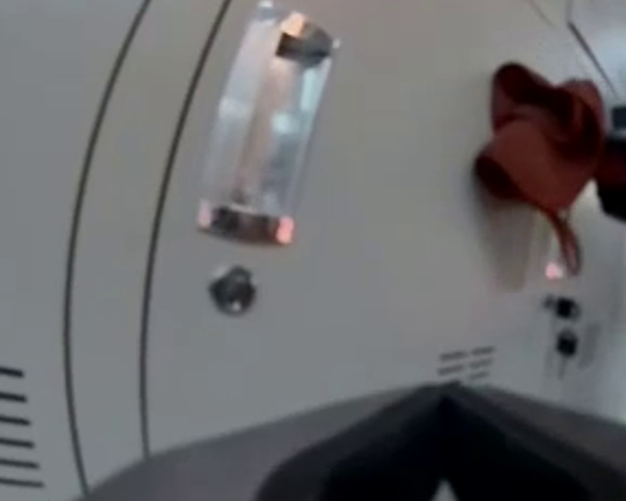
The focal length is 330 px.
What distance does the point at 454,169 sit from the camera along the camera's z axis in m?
0.197

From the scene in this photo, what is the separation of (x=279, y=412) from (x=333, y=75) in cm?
17.5

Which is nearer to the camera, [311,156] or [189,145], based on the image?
[189,145]

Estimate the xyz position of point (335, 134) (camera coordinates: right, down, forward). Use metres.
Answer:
(0.010, -0.058, 0.163)

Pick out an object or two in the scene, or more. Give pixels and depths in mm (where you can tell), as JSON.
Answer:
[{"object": "clear label holder", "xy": [265, 125]}, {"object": "key lock", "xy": [233, 294], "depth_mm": 157}]

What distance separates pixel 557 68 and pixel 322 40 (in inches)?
10.05

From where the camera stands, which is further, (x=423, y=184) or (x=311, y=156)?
(x=423, y=184)

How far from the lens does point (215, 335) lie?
15.6cm

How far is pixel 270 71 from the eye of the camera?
0.146 m

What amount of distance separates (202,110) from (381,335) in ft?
0.490

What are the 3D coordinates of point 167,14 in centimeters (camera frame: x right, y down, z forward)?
(-6.8, -9.5, 12.5)

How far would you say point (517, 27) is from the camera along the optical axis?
204 mm

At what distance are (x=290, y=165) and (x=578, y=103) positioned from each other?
18.5 cm

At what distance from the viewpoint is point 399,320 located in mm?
197

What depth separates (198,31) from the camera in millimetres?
131

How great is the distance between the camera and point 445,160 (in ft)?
0.634

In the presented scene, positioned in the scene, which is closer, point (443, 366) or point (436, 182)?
point (436, 182)

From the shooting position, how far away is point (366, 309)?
0.186m
